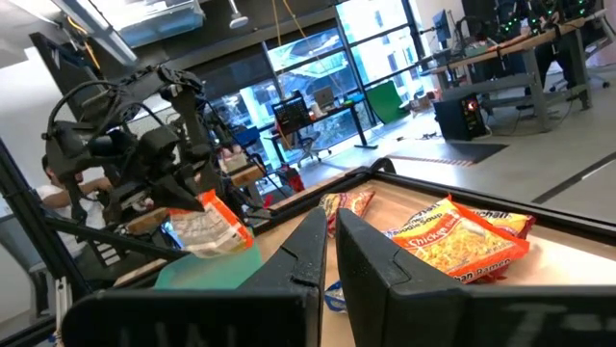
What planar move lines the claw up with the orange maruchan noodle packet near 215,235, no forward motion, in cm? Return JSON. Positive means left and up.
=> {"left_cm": 15.8, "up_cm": -20.8}
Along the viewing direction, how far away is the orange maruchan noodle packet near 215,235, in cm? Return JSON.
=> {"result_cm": 49.2}
